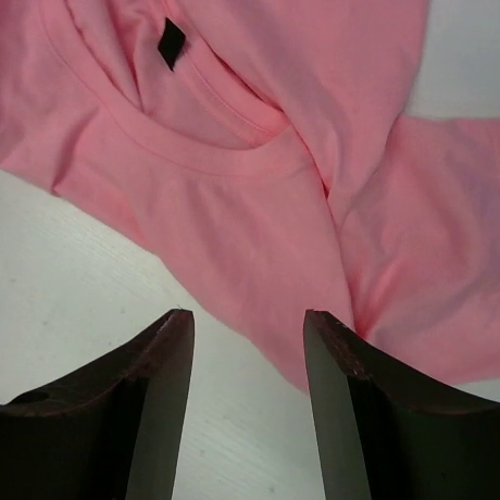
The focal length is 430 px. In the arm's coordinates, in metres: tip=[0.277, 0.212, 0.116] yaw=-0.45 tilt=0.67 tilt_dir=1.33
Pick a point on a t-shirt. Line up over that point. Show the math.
T-shirt: pixel (257, 157)
Where the gripper would land: (279, 261)
Gap right in the image: about -0.013 m
Gap up in the image: about 0.059 m
Image right, in the arm's axes = (cos(yaw), sin(yaw)) = (cos(-0.45), sin(-0.45)) = (0.900, -0.435)
Image up, in the arm's axes = (-sin(yaw), cos(yaw)) = (0.435, 0.900)
Move = gap right * image right + gap up * image up = -0.013 * (0.900, -0.435) + 0.059 * (0.435, 0.900) = (0.014, 0.059) m
Goal = tip + move = (0.277, 0.212) + (0.014, 0.059) = (0.291, 0.271) m
Distance to move = sqrt(0.014^2 + 0.059^2) = 0.061 m
Lined up already (within 0.02 m)? 0.061 >= 0.02, so no
